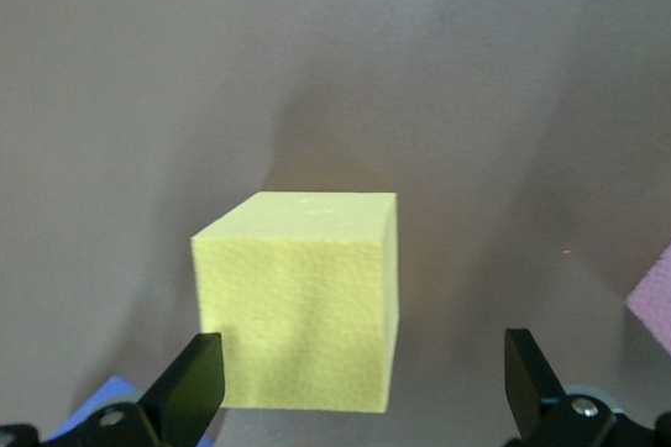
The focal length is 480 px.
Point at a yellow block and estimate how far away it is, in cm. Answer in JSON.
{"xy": [298, 274], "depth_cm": 14.5}
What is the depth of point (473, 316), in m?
0.21
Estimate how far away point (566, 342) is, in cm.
21.4
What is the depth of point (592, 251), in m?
0.20
